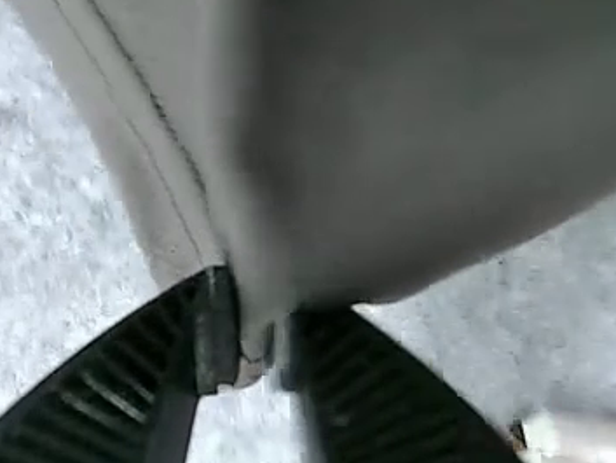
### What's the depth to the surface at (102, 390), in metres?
It's 0.102 metres away.

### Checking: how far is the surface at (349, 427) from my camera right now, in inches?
About 3.8 inches from the camera.

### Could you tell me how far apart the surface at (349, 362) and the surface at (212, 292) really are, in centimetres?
About 3.1 centimetres apart.

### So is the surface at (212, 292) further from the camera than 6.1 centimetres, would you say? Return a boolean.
True

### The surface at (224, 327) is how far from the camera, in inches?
5.0 inches.

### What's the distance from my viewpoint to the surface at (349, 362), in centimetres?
Around 11.0 centimetres.

